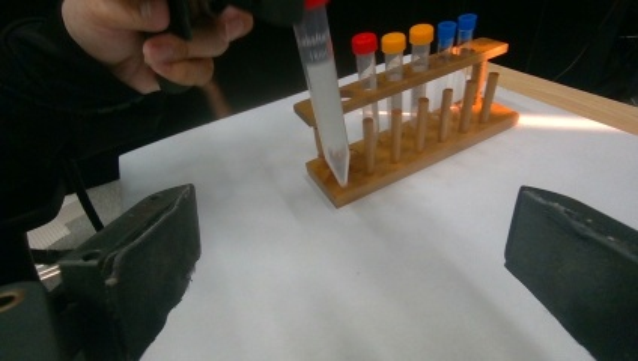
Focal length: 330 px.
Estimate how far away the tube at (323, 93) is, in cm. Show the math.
True size ≈ 1.5 cm
Edges: (310, 95), (339, 91)
Apparent size = sqrt((339 - 310)^2 + (95 - 91)^2) = 29 px
Distance = focal length * true size / apparent size = 330 * 1.5 / 29 = 17.1 cm
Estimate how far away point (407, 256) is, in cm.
25.9
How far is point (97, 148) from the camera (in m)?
0.290
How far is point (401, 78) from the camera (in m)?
0.315
